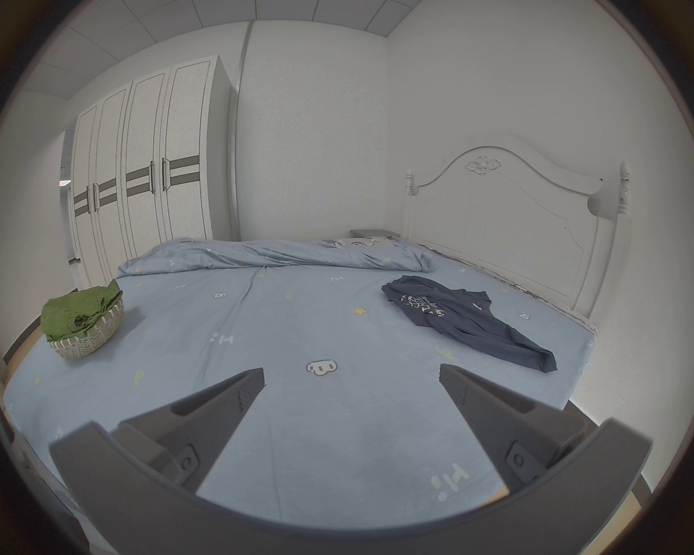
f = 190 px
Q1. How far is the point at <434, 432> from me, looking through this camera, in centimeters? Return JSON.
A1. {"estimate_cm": 19.5}

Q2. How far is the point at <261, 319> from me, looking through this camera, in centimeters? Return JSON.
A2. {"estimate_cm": 43.9}

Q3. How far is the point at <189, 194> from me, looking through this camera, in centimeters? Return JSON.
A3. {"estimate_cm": 101.1}

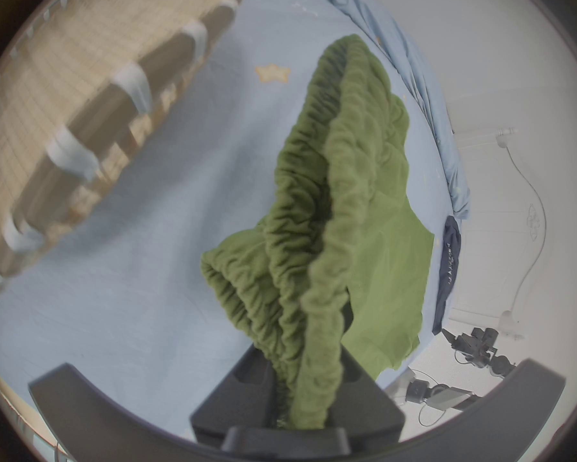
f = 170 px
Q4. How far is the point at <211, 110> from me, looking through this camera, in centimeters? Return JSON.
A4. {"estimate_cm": 10.6}

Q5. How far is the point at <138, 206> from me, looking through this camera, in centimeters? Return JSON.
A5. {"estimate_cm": 8.7}

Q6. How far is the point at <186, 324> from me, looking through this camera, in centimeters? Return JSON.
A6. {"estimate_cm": 10.4}

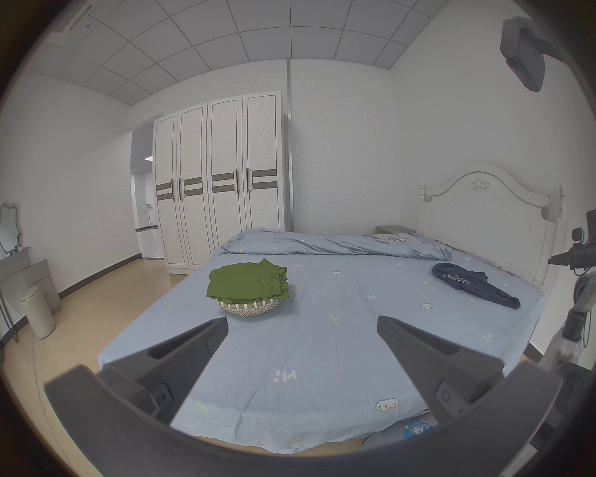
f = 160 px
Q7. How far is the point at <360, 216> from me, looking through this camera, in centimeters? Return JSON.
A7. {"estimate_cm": 210.2}

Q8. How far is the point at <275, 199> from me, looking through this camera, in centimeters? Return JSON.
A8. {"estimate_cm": 155.0}

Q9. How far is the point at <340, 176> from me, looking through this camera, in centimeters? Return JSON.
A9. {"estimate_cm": 199.0}

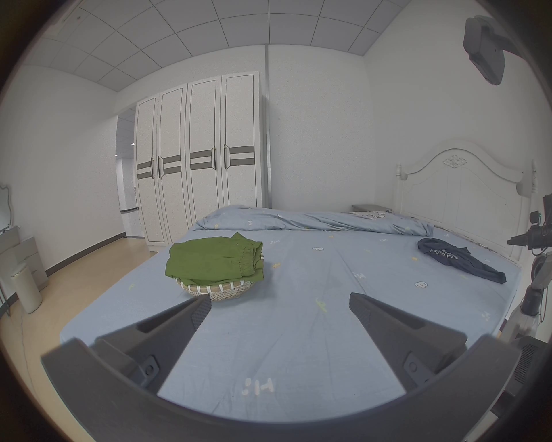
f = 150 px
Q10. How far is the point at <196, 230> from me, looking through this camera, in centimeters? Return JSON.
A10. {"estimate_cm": 99.1}

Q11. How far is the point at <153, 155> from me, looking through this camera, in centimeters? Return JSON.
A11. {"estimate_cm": 131.8}

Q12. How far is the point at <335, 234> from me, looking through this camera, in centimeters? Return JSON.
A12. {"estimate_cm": 85.4}

